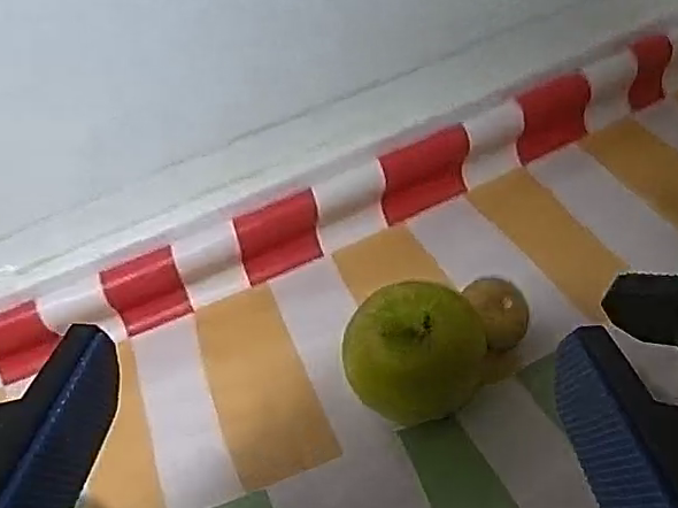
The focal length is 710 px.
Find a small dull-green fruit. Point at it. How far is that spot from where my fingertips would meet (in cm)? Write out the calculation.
Where the fingertips would meet: at (334, 333), depth ≈ 13.1 cm
Small dull-green fruit: at (416, 345), depth ≈ 21.9 cm
Ahead = object depth − fingertip depth = 21.9 − 13.1 = 8.8 cm
Right of the fingertips ≈ 2.6 cm
Down from the fingertips ≈ 2.8 cm
Straight-line distance = √(ahead² + right² + down²) = √(8.8² + 2.6² + 2.8²) = 9.6 cm
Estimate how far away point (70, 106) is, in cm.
28.6
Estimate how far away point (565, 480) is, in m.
0.20
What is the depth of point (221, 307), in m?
0.32
